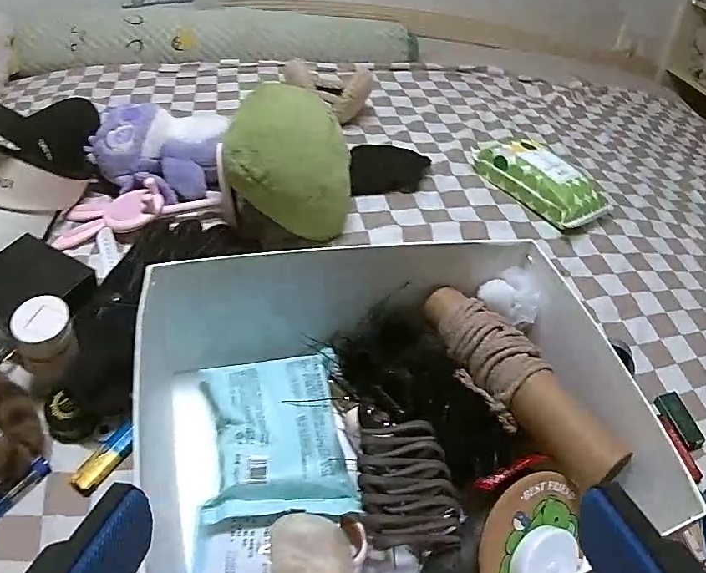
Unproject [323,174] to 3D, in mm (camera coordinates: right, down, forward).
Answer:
(-30, -115, 516)

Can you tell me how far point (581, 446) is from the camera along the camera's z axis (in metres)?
0.305

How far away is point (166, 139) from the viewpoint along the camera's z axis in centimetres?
59.7

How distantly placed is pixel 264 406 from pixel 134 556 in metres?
0.277

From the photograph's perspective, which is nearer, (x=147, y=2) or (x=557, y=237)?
(x=557, y=237)

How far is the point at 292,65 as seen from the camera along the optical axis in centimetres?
77.1

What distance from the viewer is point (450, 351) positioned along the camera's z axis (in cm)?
39.5

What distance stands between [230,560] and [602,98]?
130.4 centimetres

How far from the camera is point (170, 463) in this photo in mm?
333

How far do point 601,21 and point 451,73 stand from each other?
0.637 metres

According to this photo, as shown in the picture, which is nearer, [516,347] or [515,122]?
[516,347]

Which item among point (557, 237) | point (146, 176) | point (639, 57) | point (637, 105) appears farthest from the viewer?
point (639, 57)

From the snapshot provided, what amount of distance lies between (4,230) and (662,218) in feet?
3.097

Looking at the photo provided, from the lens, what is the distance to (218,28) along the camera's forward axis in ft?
3.243

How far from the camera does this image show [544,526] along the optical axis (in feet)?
0.961

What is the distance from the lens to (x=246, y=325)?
39.9cm

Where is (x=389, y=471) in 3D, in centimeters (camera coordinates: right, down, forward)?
(2.5, 12.4, 32.9)
